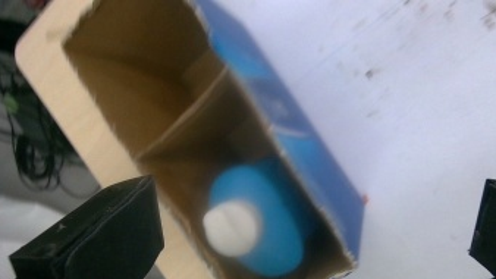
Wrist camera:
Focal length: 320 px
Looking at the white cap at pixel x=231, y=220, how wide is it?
3.3 centimetres
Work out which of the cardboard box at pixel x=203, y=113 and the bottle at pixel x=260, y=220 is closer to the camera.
the bottle
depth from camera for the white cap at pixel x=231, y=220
18.3 centimetres
